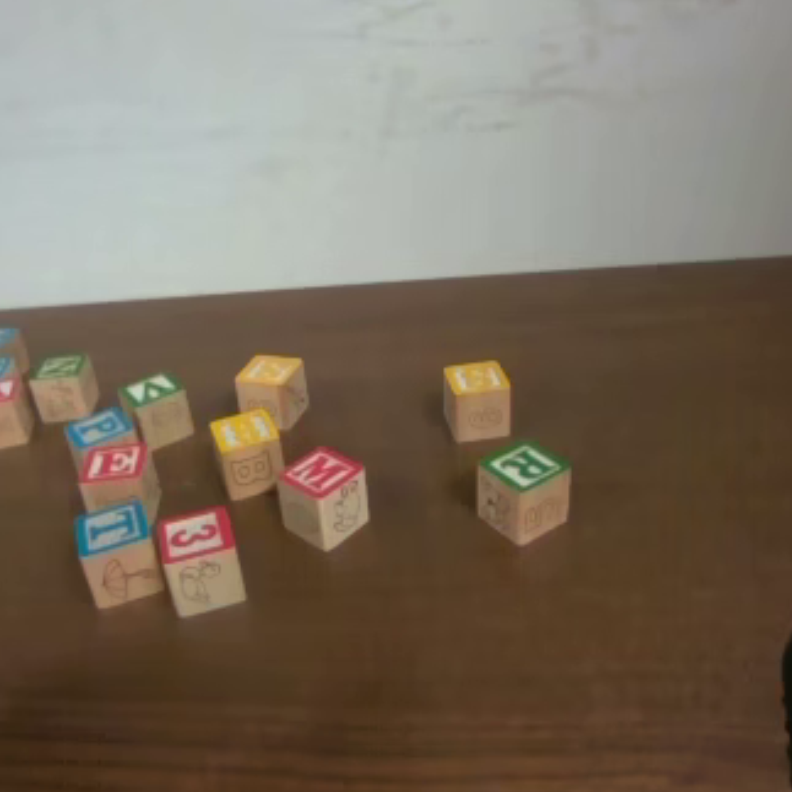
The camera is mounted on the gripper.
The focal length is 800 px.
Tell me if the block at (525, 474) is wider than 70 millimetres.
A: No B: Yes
A

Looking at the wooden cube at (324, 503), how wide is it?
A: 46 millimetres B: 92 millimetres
A

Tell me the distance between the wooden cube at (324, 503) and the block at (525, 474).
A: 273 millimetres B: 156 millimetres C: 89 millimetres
C

